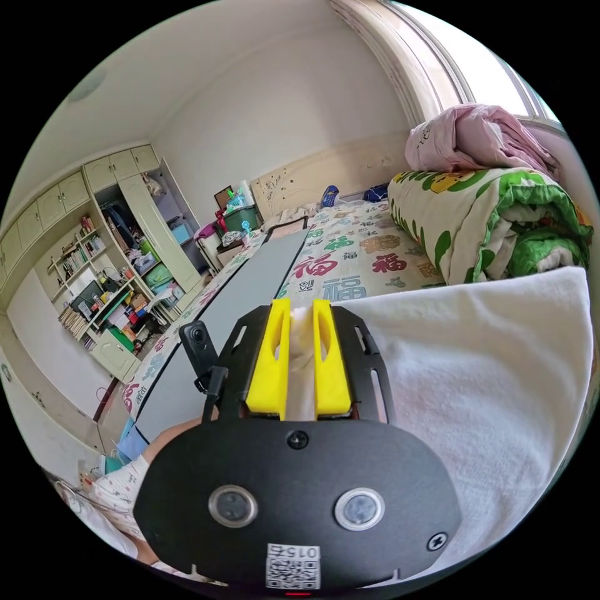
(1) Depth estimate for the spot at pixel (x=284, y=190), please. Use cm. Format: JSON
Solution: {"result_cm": 261.9}
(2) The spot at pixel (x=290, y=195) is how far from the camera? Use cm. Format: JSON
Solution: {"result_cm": 264.7}
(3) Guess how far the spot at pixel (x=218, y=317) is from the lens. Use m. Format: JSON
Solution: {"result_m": 1.022}
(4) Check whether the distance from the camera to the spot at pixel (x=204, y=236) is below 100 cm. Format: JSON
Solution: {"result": false}
